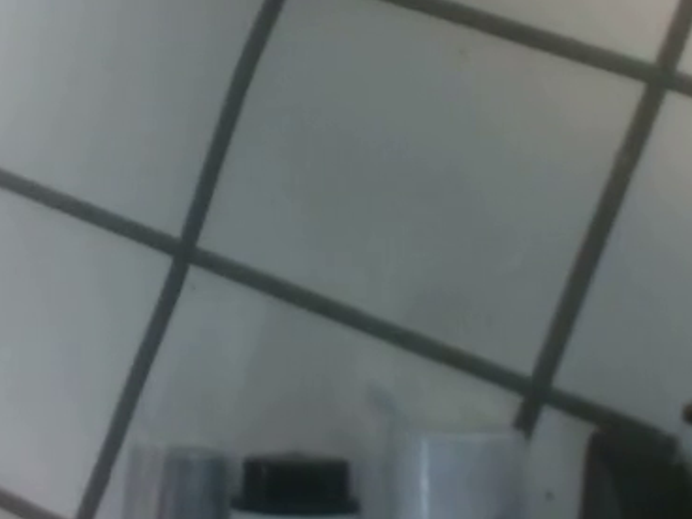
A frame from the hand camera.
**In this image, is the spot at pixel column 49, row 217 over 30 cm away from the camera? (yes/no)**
No.

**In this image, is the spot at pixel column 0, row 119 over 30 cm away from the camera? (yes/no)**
No.

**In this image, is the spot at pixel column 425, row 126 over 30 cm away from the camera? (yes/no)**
No.

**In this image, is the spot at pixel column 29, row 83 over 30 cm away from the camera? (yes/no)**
No.

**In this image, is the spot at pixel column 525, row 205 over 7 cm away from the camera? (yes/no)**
Yes.

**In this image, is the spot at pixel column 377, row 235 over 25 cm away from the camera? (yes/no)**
No.

